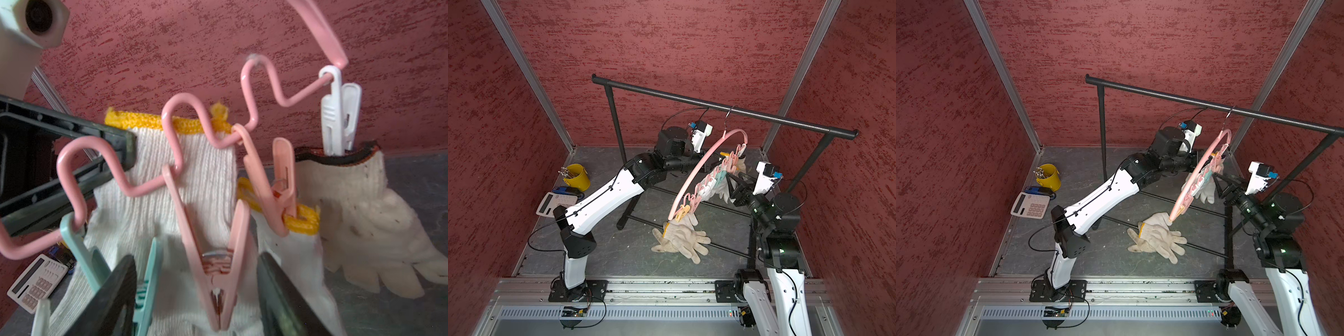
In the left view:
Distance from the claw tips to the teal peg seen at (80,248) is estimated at 49mm.
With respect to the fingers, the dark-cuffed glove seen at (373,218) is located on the right.
